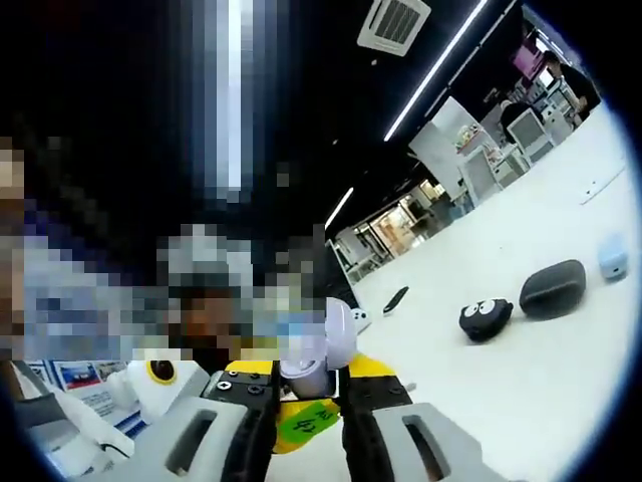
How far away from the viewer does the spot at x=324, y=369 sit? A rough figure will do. About 0.09 meters
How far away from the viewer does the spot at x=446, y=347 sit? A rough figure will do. About 0.21 meters
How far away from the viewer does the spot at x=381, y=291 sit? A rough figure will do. About 0.78 meters
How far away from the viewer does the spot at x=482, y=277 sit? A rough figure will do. About 0.29 meters
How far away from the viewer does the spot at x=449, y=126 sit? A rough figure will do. About 2.67 meters
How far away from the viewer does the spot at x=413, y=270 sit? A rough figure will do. About 0.72 meters
